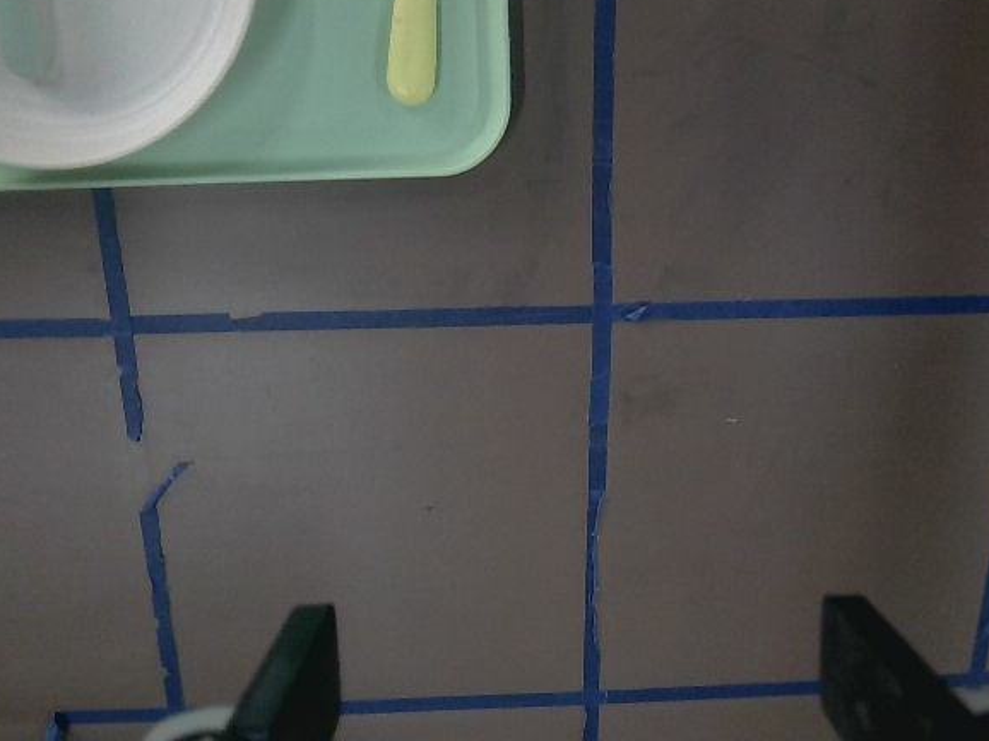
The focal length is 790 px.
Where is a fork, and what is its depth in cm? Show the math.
Position in the image: (416, 12)
Edge pixels: (392, 12), (437, 12)
Size in the image = 437 − 392 = 45 px
Actual size ≈ 2.0 cm
Distance = focal length × actual size ÷ size in the image = 790 × 2.0 ÷ 45 = 35.1 cm
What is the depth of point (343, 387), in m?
0.413
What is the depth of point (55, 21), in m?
0.354
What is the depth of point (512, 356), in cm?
41.3
